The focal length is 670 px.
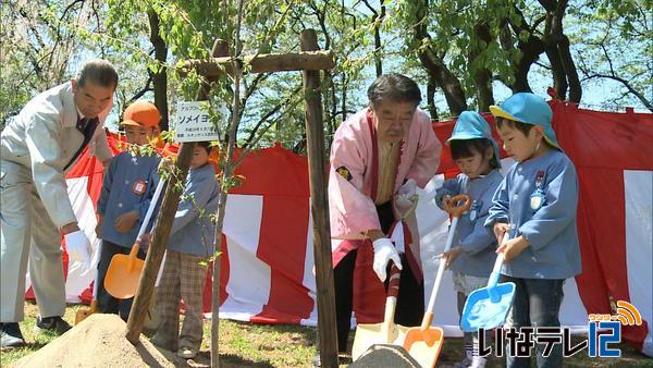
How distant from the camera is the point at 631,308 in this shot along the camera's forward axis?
3.96m

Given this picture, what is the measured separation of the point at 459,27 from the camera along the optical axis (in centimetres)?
438

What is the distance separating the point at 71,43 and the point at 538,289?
709 centimetres

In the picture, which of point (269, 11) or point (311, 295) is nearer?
point (269, 11)

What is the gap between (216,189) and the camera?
12.4 ft

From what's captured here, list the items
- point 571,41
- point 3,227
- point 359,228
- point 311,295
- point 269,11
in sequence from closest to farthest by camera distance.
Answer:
point 269,11 → point 359,228 → point 3,227 → point 311,295 → point 571,41

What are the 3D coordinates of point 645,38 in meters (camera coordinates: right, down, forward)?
(6.70, -3.05, 14.08)

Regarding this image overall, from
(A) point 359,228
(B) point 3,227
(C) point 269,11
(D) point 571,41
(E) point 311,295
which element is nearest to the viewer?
(C) point 269,11

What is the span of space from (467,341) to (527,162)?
3.92 feet

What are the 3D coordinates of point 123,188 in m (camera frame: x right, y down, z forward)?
(-1.21, 0.03, 4.02)

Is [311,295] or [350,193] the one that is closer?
[350,193]

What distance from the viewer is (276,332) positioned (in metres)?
4.61

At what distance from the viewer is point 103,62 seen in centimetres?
361

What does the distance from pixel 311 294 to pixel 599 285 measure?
201cm

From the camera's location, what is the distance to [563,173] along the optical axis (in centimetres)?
269

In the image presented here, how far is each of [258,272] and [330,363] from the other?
2.41m

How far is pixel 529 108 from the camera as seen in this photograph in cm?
282

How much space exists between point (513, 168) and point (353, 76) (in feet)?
2.69

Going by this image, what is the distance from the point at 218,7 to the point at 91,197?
10.6 feet

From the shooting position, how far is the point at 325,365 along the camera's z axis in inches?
113

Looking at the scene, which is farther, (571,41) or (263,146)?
(571,41)

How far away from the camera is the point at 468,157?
137 inches

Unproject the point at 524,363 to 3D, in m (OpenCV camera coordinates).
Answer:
(0.84, 0.76, 2.85)
